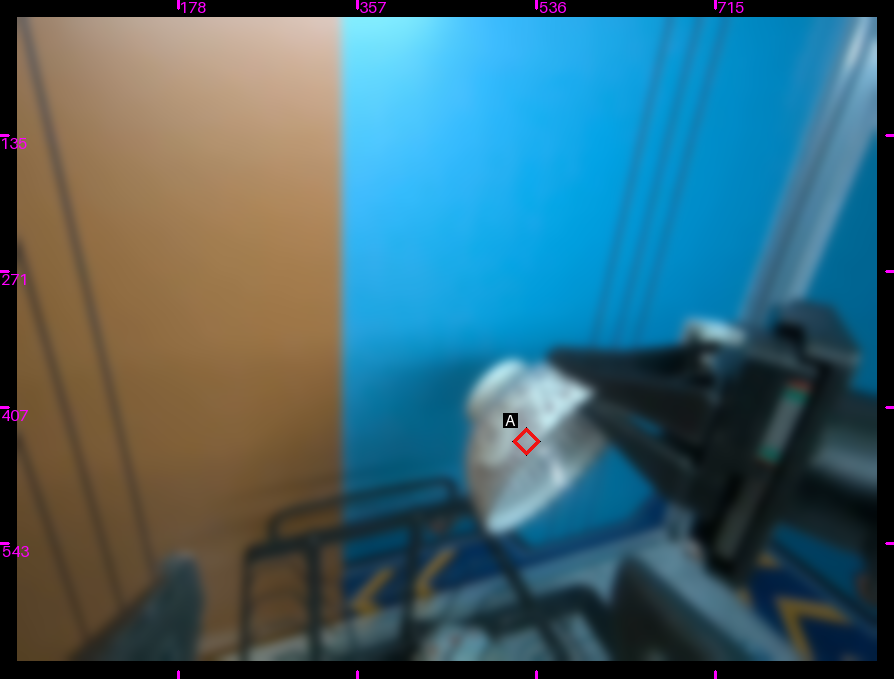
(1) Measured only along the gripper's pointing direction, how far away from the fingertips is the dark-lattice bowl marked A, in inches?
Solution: 3.8
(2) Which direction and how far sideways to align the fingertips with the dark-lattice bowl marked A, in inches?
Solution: right: 2.2
